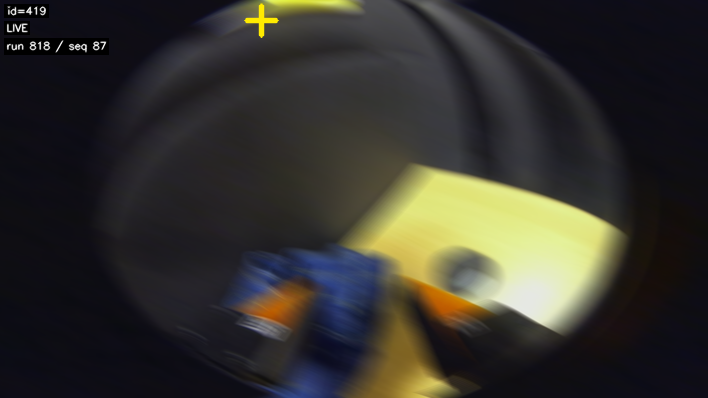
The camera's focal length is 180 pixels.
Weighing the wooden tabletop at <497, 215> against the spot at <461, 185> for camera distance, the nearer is the wooden tabletop at <497, 215>.
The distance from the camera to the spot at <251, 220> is 6.5 inches.
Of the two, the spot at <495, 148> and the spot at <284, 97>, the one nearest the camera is the spot at <284, 97>.
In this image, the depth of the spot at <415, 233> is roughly 8.3 inches.
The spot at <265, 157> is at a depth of 6.0 inches.
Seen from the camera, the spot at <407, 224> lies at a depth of 9.0 inches.
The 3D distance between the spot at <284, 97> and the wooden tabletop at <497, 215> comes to 11.5 inches.
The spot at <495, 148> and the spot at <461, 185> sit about 11.8 inches from each other.
